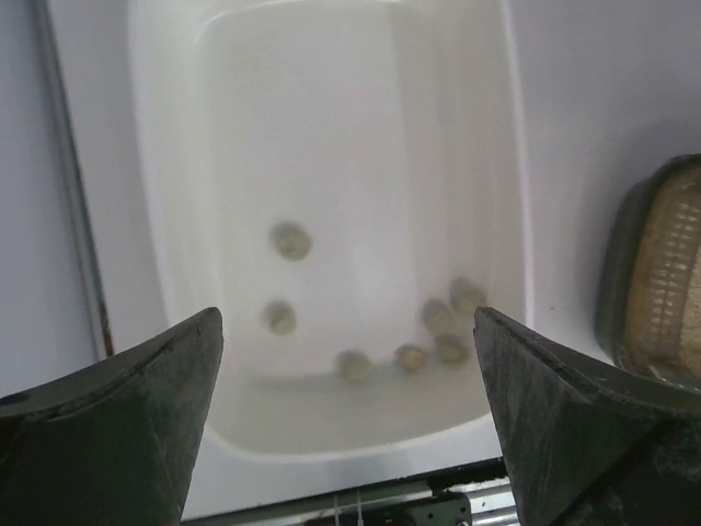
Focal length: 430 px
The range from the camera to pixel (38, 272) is 39 cm.
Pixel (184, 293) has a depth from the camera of 41 cm.
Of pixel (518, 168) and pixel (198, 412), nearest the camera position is pixel (198, 412).
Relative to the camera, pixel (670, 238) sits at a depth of 43 cm.
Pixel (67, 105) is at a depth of 42 cm.
